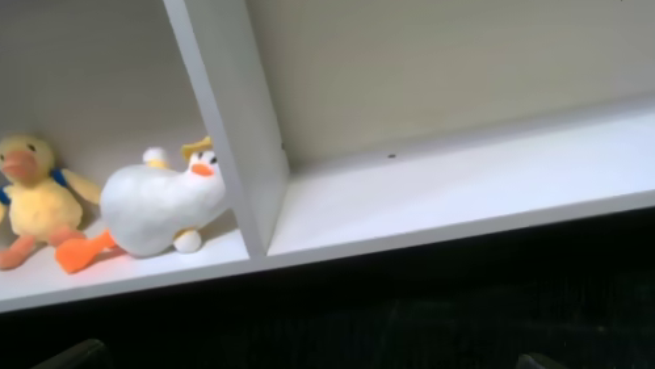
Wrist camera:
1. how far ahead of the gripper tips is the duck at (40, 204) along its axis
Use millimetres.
approximately 300 mm
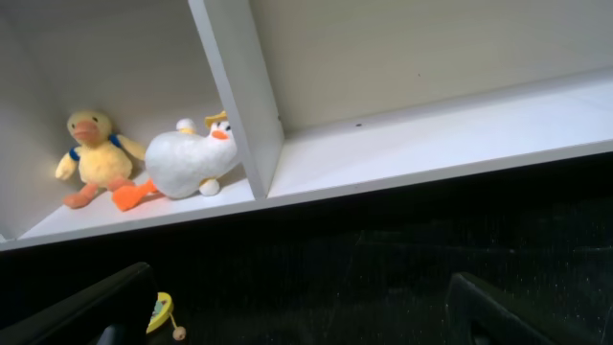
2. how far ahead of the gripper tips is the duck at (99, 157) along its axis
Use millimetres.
approximately 302 mm
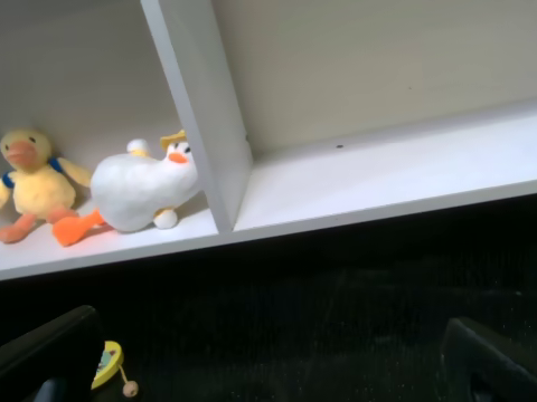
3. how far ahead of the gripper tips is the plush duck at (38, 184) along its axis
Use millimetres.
approximately 302 mm
